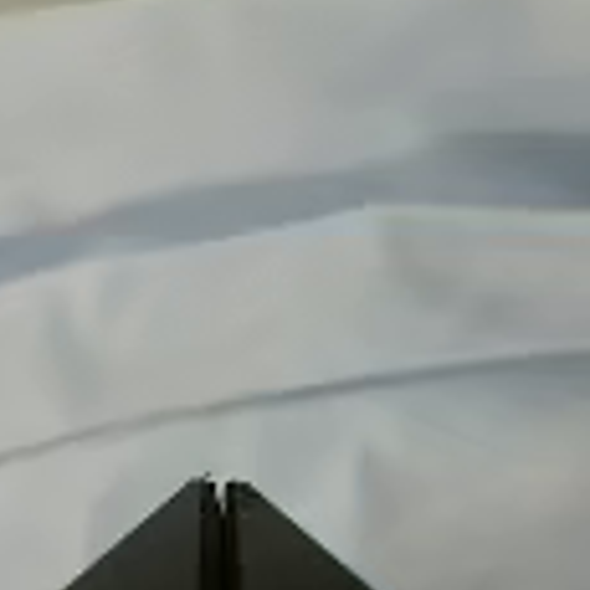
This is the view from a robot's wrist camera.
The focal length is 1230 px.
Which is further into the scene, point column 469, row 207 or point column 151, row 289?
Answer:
point column 469, row 207
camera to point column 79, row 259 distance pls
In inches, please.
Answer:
11.3
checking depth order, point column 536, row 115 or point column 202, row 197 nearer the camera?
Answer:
point column 202, row 197
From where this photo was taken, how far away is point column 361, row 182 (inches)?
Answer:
13.3
